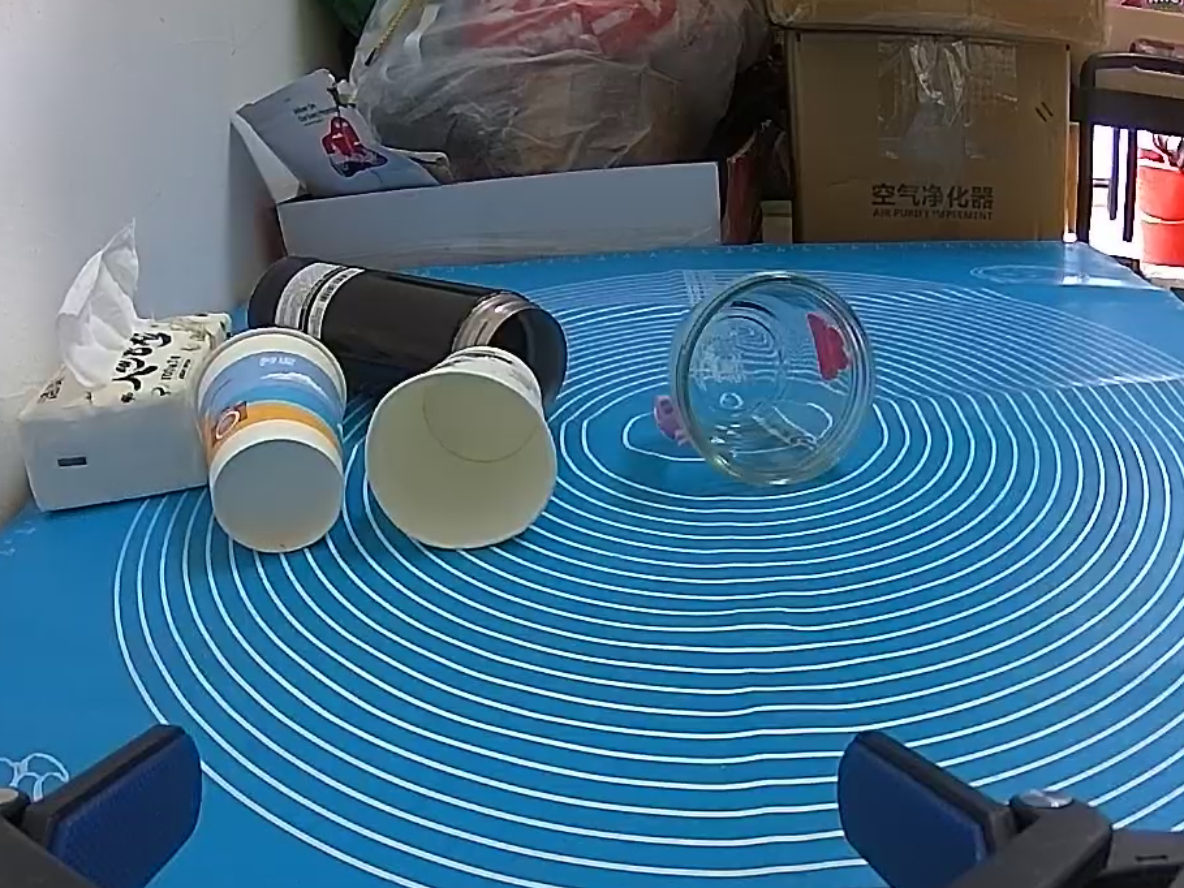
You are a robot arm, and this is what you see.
In the photo, the white paper cup at (460,462) appears, relative to the blue-and-orange paper cup at (271,451), more to the right.
To be in the horizontal centre of the wrist-camera image, the tissue box at (115,425) would need to be nudged to the right.
The translation of the blue-and-orange paper cup at (271,451) that puts it where the black tumbler at (401,320) is, in camera coordinates, is 3 centimeters to the right, 7 centimeters up and 11 centimeters forward.
